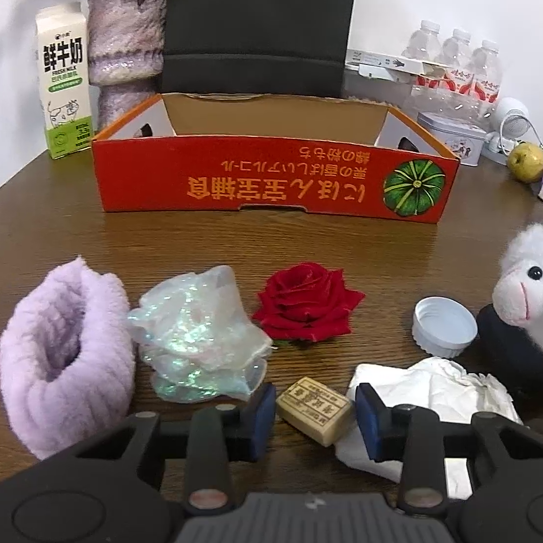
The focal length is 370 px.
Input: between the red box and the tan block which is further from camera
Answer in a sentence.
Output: Of the two, the red box and the tan block, the farther is the red box.
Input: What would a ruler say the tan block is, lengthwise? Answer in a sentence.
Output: At its longest, the tan block measures roughly 32mm.
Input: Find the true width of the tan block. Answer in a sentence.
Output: The tan block is roughly 23mm across.
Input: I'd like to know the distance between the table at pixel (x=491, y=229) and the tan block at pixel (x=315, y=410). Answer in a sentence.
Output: The 3D distance between the table and the tan block comes to 314mm.
